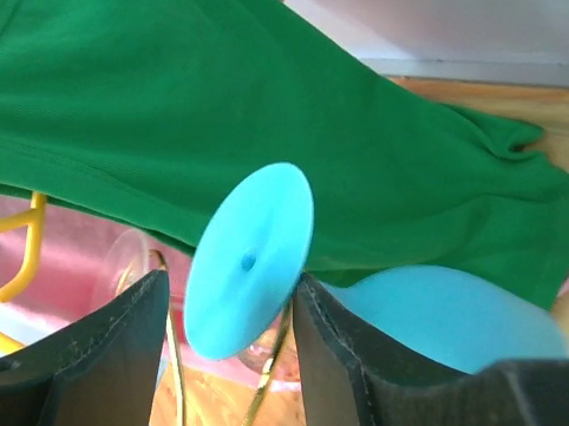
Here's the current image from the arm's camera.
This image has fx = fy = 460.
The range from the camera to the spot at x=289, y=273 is 14.5 cm.
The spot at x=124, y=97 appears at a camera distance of 26.4 cm.
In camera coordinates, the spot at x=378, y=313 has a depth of 19.5 cm.
